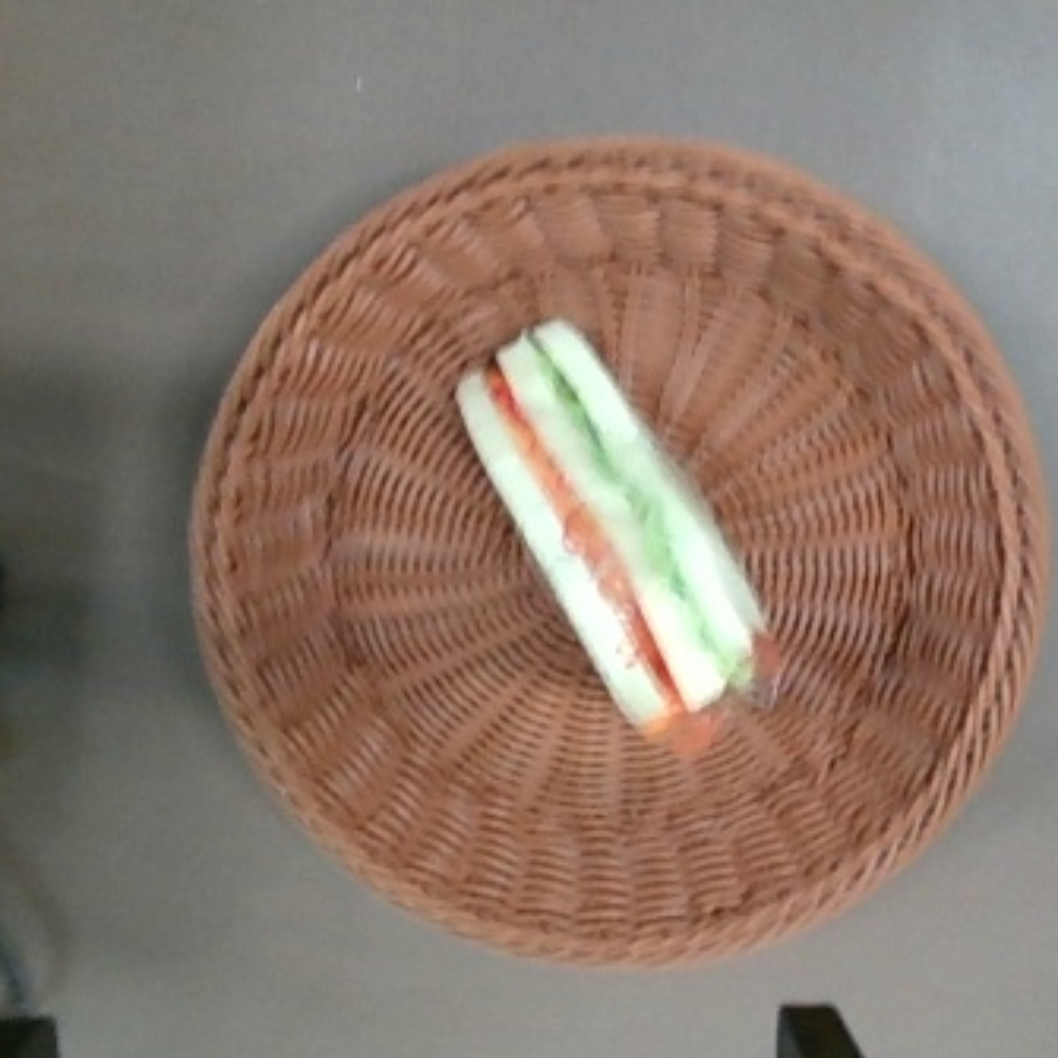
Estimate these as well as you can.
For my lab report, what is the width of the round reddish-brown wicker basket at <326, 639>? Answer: 28.9cm
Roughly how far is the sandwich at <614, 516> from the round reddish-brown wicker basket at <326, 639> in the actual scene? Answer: 14.9cm
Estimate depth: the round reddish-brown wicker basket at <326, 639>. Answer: 47.1cm
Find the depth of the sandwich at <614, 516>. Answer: 37.5cm
